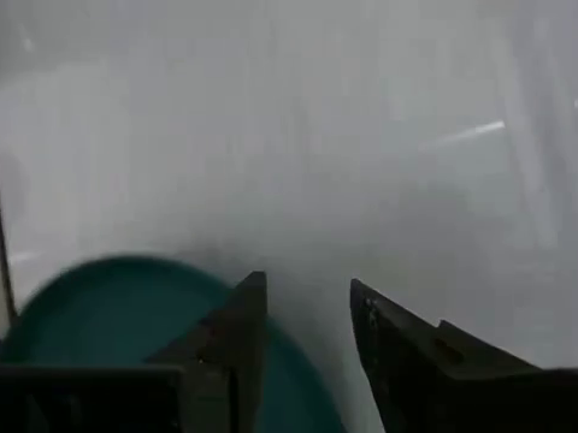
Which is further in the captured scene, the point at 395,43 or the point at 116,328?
the point at 116,328

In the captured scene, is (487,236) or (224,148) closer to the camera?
(487,236)

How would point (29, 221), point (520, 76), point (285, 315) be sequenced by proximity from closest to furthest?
point (520, 76) → point (285, 315) → point (29, 221)

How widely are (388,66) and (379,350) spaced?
0.124 metres

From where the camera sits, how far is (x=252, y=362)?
0.076 m

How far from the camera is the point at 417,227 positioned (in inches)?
6.44

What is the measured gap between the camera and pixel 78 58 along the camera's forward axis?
21.9cm

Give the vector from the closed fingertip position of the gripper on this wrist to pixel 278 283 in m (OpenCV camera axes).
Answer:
(-0.009, 0.013, 0.074)

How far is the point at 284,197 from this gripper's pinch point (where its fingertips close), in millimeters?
77

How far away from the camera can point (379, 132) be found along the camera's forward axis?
16.7 cm

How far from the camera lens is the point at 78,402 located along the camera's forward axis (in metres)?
0.035

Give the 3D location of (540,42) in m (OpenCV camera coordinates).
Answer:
(0.092, -0.064, 0.148)

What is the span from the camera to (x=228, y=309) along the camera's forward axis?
80 millimetres

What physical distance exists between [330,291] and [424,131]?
0.079 meters

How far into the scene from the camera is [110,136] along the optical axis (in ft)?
0.700

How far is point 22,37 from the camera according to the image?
0.769 feet

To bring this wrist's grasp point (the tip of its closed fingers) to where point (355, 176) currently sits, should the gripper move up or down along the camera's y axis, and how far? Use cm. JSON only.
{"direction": "up", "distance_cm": 3.6}

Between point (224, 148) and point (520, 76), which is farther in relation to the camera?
point (224, 148)

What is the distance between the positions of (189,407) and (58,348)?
0.210 m

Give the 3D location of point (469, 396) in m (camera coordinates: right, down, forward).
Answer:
(0.024, 0.024, 0.053)

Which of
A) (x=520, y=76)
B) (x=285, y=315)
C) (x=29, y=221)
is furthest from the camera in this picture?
(x=29, y=221)

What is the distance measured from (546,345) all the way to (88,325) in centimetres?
20.9

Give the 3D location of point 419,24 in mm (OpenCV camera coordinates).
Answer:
(53, -78, 161)

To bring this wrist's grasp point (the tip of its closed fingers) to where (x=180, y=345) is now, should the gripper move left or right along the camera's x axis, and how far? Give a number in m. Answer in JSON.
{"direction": "left", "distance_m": 0.022}

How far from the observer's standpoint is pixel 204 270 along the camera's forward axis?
19.7 cm

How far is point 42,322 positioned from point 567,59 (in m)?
0.270

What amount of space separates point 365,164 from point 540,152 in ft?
0.208
